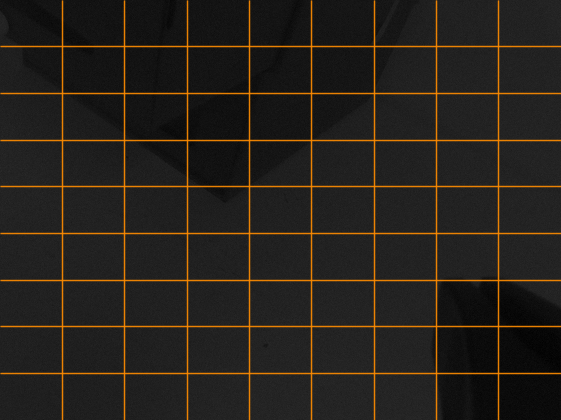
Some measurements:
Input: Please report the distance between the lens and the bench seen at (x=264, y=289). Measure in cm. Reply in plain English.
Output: Looking through the camera, the bench seen at (x=264, y=289) is about 44.6 cm away.
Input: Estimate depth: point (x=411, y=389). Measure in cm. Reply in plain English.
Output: In this image, the depth of point (x=411, y=389) is roughly 41.4 cm.
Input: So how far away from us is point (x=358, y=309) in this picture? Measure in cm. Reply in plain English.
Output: The range from the camera to point (x=358, y=309) is 45.9 cm.
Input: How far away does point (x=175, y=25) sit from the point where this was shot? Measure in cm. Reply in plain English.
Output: The camera is separated from point (x=175, y=25) by 27.8 cm.
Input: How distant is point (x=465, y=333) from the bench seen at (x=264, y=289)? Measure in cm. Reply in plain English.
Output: The direct distance between the bench seen at (x=264, y=289) and point (x=465, y=333) works out to 36.5 cm.
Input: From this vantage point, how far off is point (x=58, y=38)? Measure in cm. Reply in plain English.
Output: Along the camera's viewing axis, point (x=58, y=38) is 30.4 cm out.
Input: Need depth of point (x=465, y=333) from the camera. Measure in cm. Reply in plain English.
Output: The distance between the lens and point (x=465, y=333) is 8.5 cm.
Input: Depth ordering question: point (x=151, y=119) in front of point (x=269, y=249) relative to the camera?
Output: Yes.
